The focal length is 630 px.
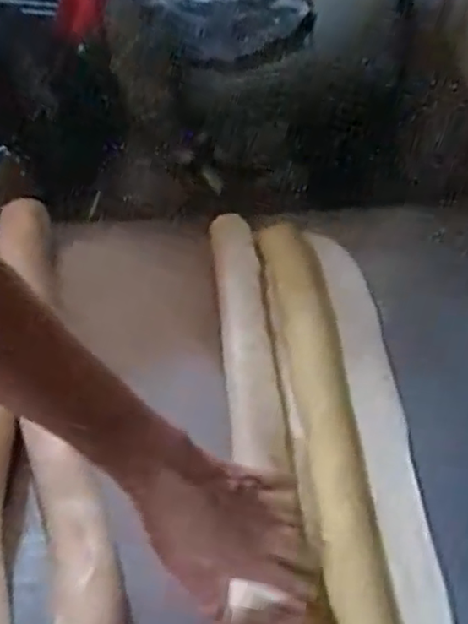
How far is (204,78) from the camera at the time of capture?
2.761 ft

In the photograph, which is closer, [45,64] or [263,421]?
[263,421]

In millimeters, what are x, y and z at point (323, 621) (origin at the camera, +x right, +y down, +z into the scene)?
(70, 243, 475)

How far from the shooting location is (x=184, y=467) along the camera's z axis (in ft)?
1.414

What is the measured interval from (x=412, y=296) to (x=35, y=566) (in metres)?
0.660

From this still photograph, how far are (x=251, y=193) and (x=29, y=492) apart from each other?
0.598 metres

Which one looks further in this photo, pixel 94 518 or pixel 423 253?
pixel 423 253

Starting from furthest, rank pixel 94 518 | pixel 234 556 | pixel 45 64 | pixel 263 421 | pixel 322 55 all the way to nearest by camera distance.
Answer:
pixel 45 64, pixel 322 55, pixel 263 421, pixel 94 518, pixel 234 556

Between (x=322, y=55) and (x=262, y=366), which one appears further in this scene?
(x=322, y=55)

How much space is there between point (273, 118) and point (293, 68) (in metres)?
0.092

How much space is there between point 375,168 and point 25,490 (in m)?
0.668

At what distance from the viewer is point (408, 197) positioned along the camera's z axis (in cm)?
95.3

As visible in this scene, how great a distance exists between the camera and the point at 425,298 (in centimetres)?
94.2

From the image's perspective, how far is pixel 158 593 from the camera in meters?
0.501

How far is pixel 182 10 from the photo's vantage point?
0.760 metres

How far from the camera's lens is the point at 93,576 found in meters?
0.486

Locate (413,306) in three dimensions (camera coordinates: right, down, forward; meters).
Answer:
(0.272, -0.008, 0.947)

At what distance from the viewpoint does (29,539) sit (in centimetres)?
52.3

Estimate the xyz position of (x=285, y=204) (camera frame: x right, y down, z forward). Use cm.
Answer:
(8.3, -16.8, 100.5)

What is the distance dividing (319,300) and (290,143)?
1.016ft

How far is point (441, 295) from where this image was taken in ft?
3.065

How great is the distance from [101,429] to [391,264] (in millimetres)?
663

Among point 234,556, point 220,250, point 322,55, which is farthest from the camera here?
point 322,55
